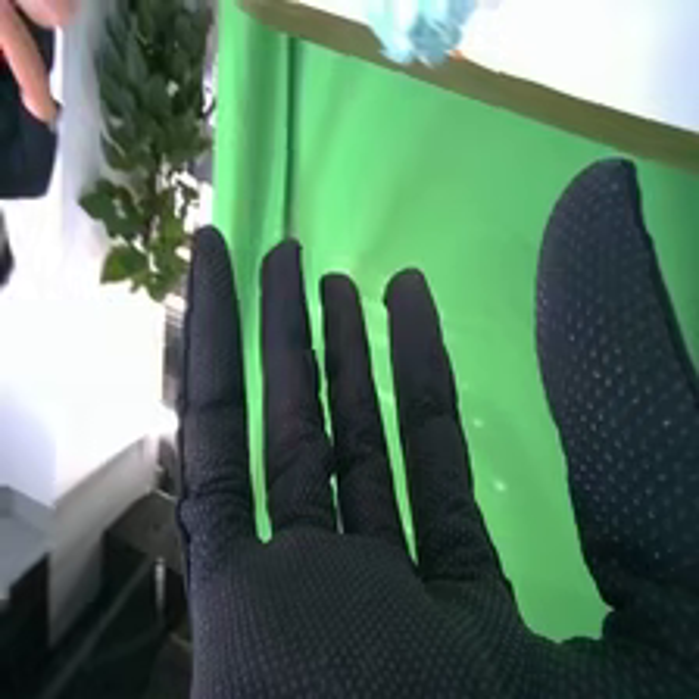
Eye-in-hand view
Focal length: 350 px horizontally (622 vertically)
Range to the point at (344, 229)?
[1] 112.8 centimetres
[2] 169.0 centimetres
1
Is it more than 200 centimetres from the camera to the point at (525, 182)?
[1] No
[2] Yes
1
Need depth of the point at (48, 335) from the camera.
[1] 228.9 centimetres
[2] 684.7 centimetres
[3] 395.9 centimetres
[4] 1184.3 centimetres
1
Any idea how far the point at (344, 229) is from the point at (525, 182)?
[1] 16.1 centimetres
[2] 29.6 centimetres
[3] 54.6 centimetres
3
